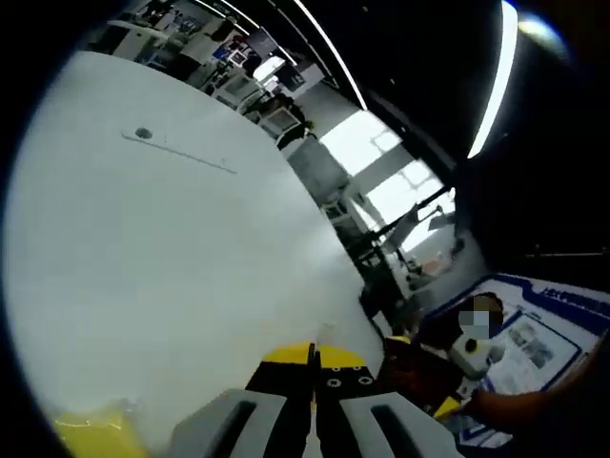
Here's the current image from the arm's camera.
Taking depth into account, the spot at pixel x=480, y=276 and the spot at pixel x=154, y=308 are 4.743 metres apart.
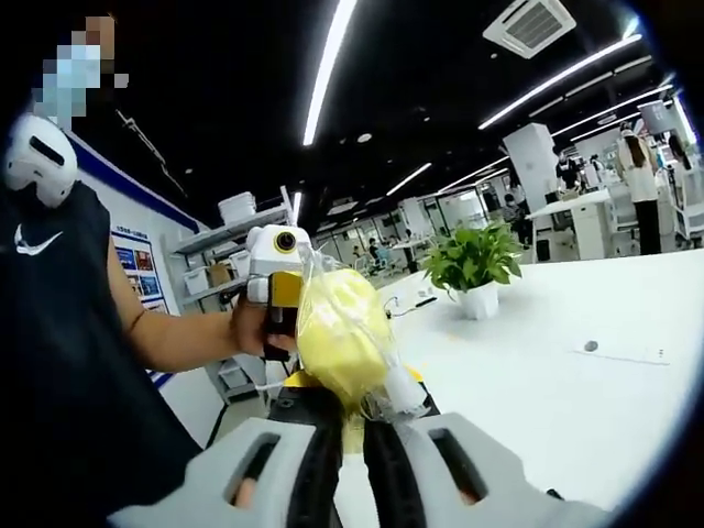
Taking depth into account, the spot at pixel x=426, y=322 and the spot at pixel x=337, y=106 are 2.601 metres apart.
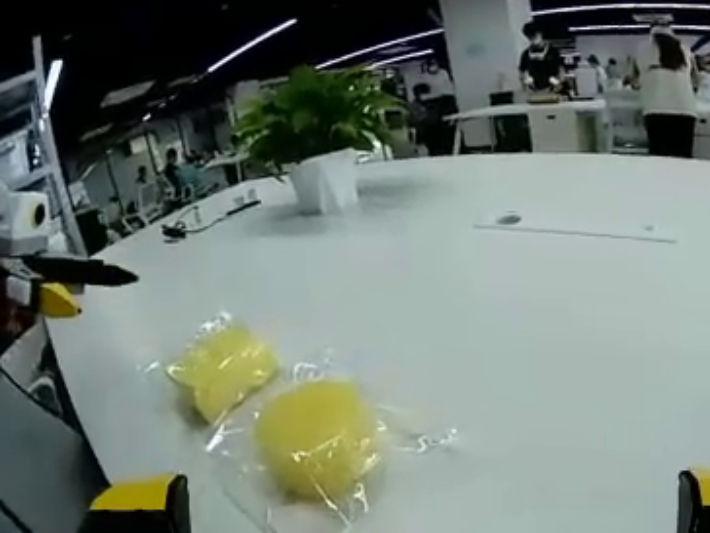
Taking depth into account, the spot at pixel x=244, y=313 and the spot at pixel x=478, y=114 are 3.308 metres apart.
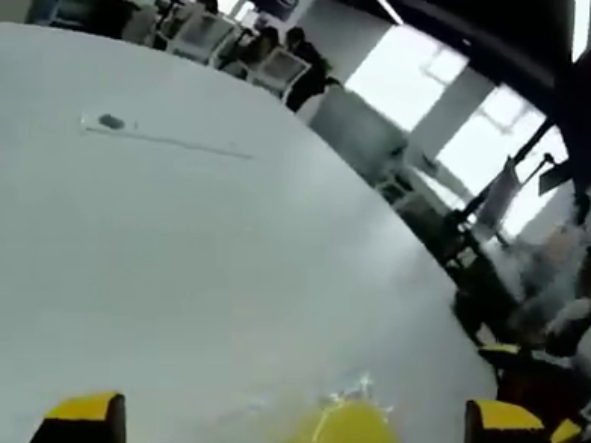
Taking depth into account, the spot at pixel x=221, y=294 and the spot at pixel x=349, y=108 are 1.337 metres apart.
